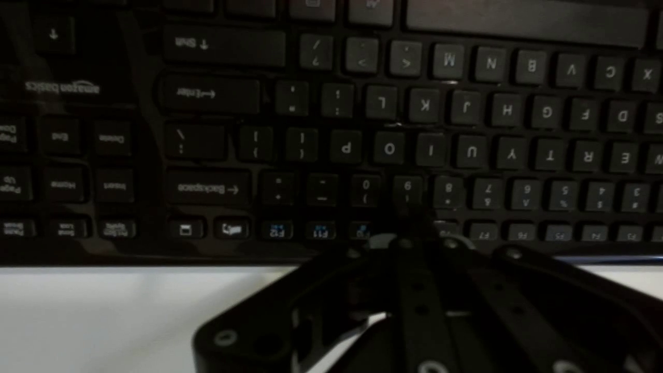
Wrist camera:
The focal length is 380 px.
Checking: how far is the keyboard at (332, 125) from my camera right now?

Around 162 mm.

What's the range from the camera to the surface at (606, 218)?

Around 186 mm.

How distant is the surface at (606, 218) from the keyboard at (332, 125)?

Around 142 mm.

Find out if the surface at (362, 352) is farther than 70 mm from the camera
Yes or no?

Yes.

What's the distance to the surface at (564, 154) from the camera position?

Around 178 mm.

